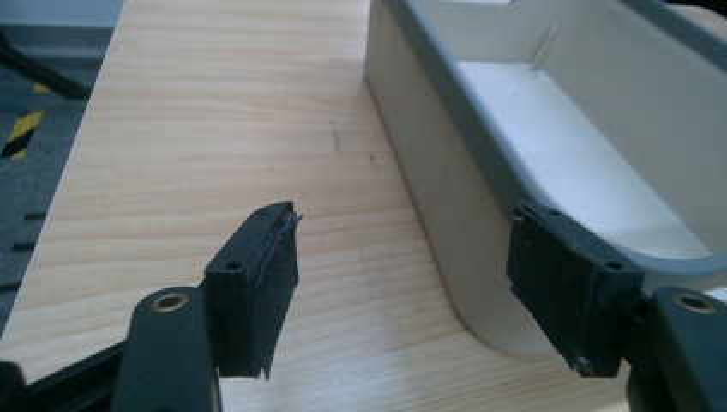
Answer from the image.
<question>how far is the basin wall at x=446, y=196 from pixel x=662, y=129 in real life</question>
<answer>~18.5 cm</answer>
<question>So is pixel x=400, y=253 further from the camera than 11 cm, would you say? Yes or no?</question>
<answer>yes</answer>
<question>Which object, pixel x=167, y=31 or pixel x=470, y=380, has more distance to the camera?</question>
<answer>pixel x=167, y=31</answer>
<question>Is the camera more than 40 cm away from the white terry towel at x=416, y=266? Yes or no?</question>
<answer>not found</answer>
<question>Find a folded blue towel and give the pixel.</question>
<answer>no folded blue towel in view</answer>
